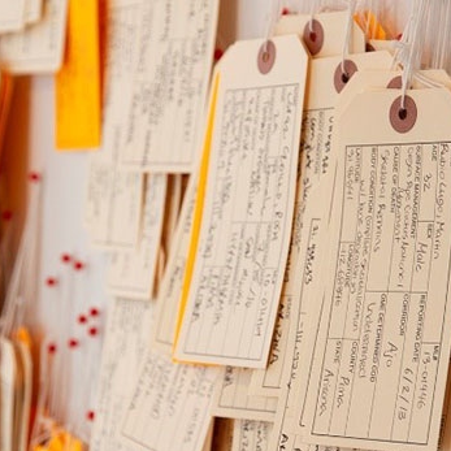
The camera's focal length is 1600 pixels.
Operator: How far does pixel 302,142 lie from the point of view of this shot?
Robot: 0.580 meters
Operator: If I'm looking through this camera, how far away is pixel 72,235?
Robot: 0.705 meters
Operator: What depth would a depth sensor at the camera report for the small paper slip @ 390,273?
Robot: 0.538 meters
